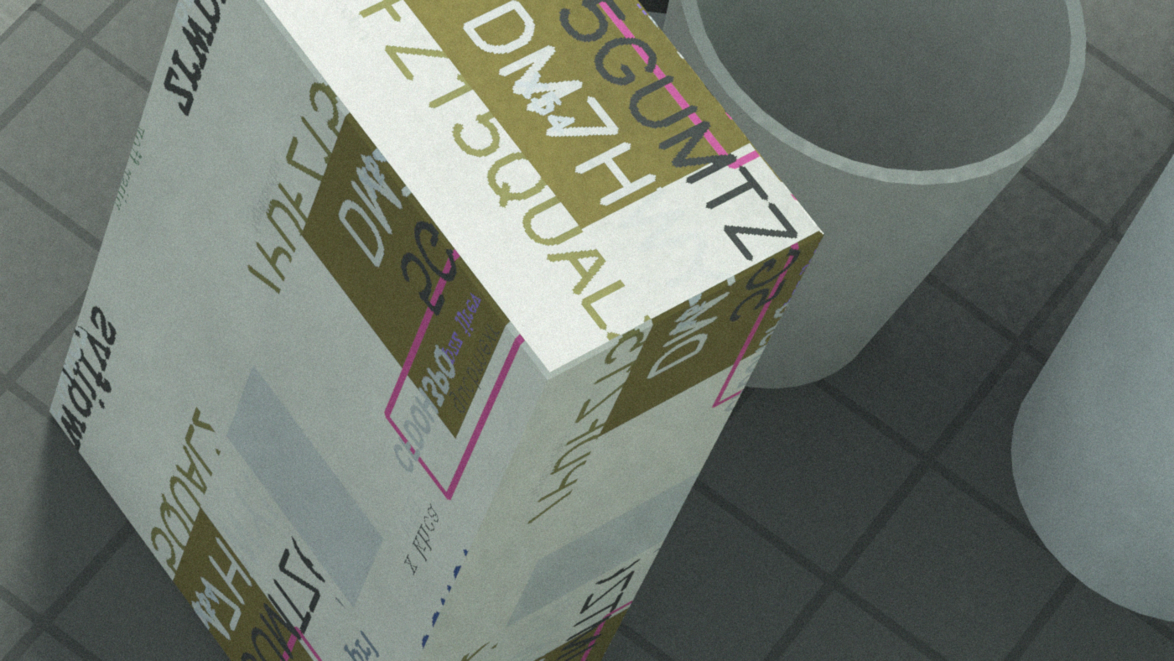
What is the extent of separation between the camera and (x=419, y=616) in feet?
3.027

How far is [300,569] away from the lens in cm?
95.3

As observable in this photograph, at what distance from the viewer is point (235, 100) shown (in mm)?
897

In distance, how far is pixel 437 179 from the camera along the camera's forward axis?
865 millimetres

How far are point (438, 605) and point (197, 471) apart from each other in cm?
7.5

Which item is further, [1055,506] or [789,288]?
[1055,506]

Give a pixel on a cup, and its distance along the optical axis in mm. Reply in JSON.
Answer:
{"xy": [886, 116], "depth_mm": 1059}

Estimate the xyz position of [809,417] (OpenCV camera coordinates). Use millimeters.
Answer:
(44, 17, 1054)

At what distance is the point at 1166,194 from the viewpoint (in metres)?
0.985

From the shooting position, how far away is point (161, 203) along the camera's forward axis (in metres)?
0.936

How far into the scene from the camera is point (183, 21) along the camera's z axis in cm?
90.0

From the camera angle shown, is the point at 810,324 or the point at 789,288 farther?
the point at 810,324

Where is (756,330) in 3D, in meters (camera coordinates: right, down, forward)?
(0.029, 0.000, 0.898)

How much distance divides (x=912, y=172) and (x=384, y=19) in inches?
5.30

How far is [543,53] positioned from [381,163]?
37 millimetres

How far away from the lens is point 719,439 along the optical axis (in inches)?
41.20

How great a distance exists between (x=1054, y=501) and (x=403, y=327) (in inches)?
8.07

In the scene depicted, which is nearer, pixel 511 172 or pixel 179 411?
pixel 511 172
